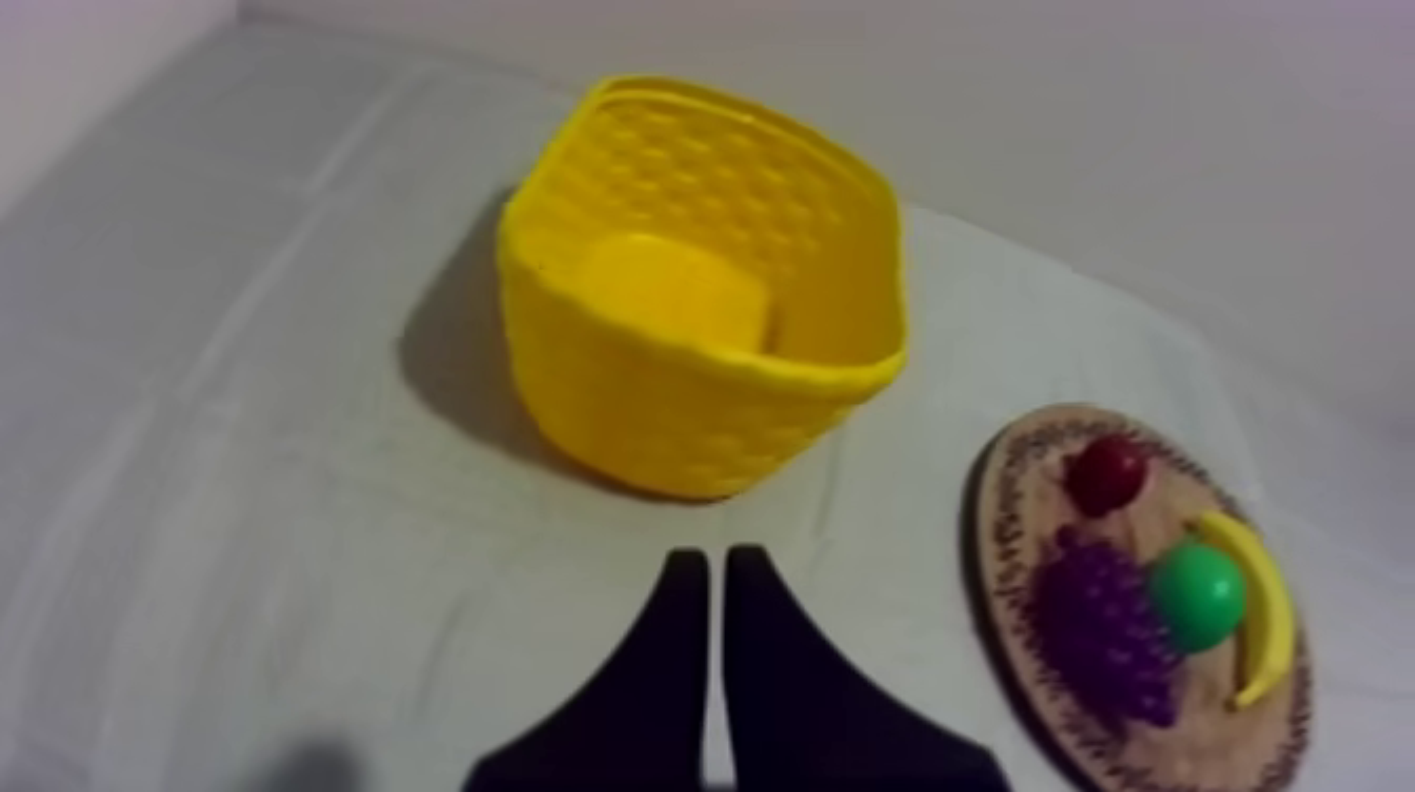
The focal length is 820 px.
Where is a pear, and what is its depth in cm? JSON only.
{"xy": [1197, 595], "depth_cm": 42.0}
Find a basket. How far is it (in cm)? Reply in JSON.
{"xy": [674, 411], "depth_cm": 35.0}
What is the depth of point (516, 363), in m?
0.383
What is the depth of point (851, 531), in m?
0.441
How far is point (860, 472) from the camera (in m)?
0.472
